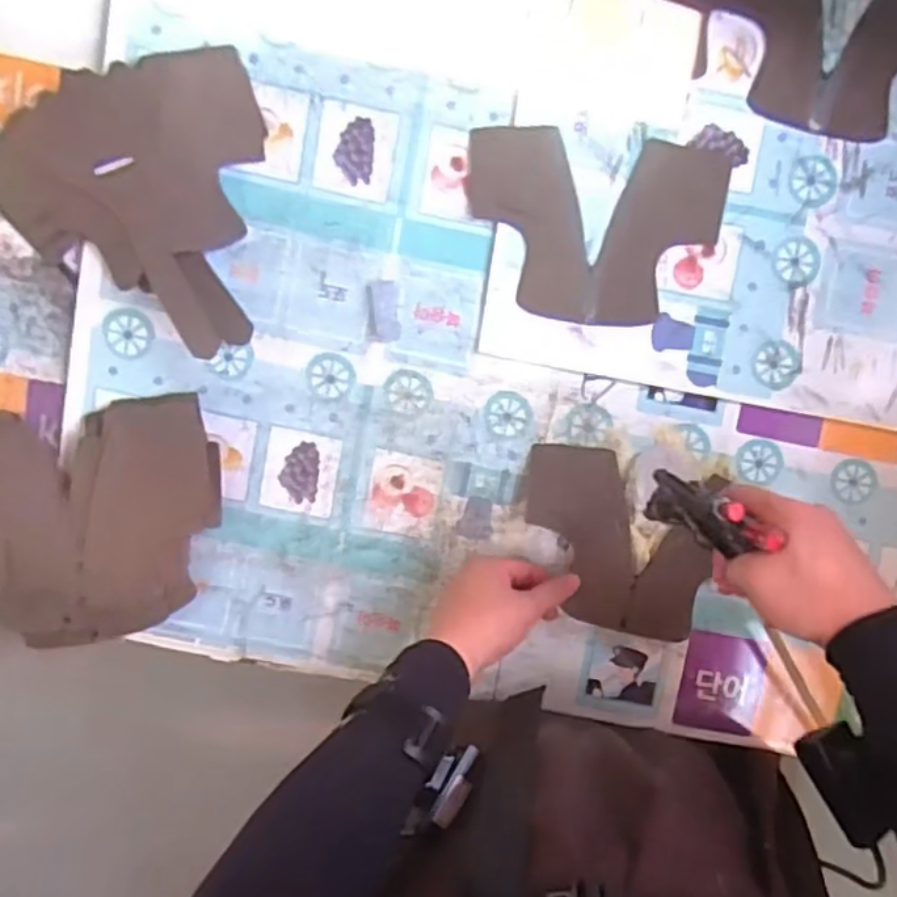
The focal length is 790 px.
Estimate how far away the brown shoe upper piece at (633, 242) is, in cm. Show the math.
Opposite edges: (467, 202), (726, 202)
Physical size ≈ 20.4 cm
Size in pixels = 726 - 467 = 259 px
Distance from the camera = focal length · physical size / size in pixels = 790 · 20.4 / 259 = 62.2 cm
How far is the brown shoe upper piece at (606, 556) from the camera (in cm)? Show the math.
Opposite edges: (526, 464), (688, 635)
Physical size ≈ 19.7 cm
Size in pixels = √((688 - 526)² + (635 - 464)²) = 236 px
Distance from the camera = focal length · physical size / size in pixels = 790 · 19.7 / 236 = 65.9 cm
